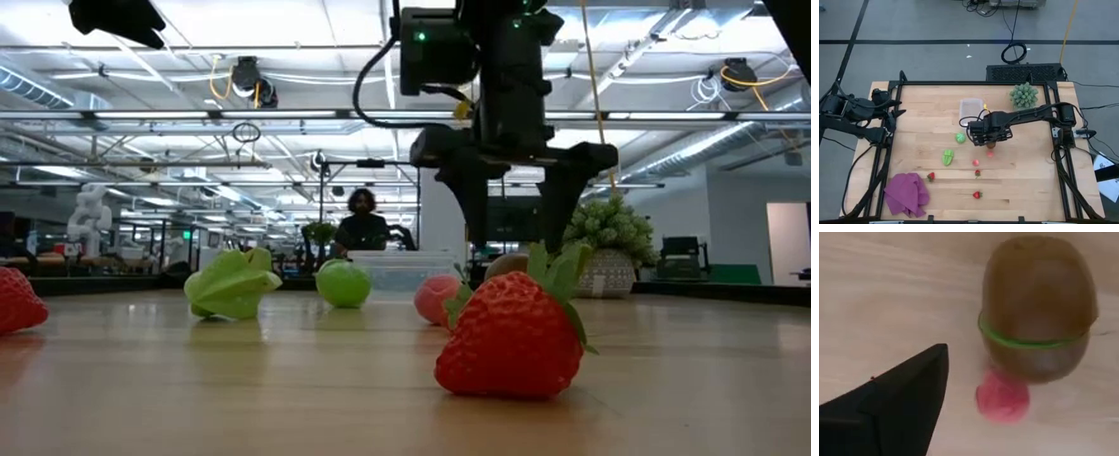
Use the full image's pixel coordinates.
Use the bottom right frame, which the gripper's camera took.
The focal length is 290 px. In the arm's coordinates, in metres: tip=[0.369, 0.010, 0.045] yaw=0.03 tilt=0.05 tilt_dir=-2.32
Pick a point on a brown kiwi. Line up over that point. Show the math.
Brown kiwi: at (1036, 308)
Going straight down, the gripper lands at: (1034, 346)
Offset right in the picture ≈ -0.001 m
Offset up in the picture ≈ 0.016 m
Picture right, in the arm's axes = (cos(yaw), sin(yaw)) = (cos(0.03), sin(0.03)) = (1.000, 0.030)
Picture up, in the arm's axes = (-sin(yaw), cos(yaw)) = (-0.030, 1.000)
Move = offset right · picture right + offset up · picture up = -0.001 · (1.000, 0.030) + 0.016 · (-0.030, 1.000) = (-0.001, 0.016) m
New position = tip + move = (0.369, 0.010) + (-0.001, 0.016) = (0.368, 0.026) m
Distance to move = √((-0.001)² + 0.016²) = 0.016 m
Lined up to begin with (within 0.02 m)? 0.016 < 0.02, so yes
